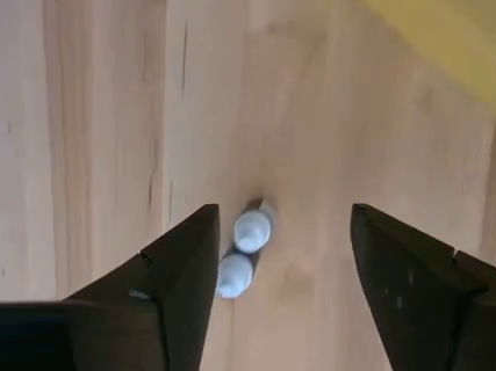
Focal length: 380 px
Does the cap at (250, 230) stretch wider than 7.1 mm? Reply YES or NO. YES
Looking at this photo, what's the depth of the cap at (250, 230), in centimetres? 17.5
